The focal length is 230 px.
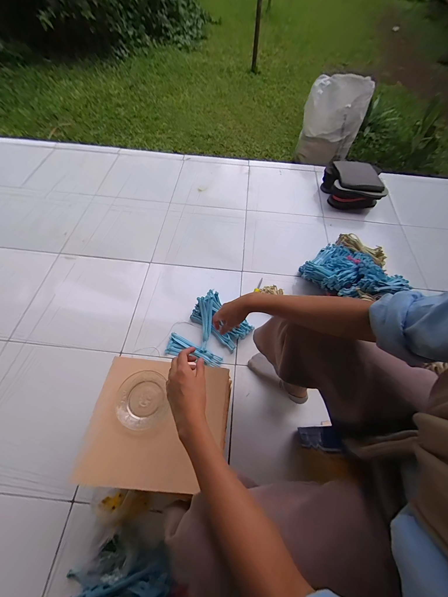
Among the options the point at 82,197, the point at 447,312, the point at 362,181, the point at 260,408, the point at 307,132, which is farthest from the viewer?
the point at 307,132

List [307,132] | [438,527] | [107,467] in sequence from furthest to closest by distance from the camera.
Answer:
[307,132] → [107,467] → [438,527]

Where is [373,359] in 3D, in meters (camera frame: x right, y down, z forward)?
(0.245, 0.100, 0.379)

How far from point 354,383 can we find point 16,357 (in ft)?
3.295

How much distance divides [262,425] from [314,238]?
92.2 centimetres

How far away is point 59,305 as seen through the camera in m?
0.910

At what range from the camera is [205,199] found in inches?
48.34

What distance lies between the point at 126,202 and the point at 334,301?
1.186m

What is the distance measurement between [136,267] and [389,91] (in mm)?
2584

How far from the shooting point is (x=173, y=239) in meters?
1.380

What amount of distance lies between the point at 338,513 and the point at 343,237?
0.958m

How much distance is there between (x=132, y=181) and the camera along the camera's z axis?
1276 millimetres

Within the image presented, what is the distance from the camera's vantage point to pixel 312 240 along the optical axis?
1.199 metres

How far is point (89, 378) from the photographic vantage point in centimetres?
77.9

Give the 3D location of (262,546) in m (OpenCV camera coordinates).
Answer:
(0.044, 0.278, 0.259)

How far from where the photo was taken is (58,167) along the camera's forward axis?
4.078ft

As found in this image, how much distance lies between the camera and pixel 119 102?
2.015 meters

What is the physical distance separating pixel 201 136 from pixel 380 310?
2.074 meters

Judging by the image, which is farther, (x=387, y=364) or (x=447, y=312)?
(x=387, y=364)

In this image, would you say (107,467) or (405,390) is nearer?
(405,390)

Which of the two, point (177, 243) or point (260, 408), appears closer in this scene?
point (260, 408)

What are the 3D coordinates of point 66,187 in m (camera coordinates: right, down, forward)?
(-0.839, -0.592, 1.230)

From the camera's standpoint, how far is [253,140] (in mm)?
1944
